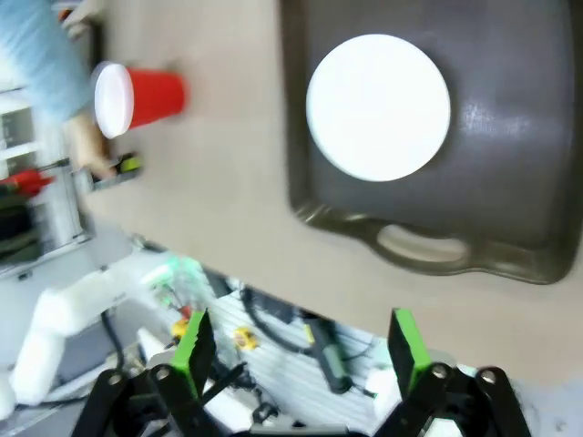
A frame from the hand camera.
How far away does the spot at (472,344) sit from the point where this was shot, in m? I'd say 0.302 meters.
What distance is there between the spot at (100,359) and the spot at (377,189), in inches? Around 212.9 inches.
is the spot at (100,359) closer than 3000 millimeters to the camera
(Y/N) N.
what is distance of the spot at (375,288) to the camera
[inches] About 14.0 inches.
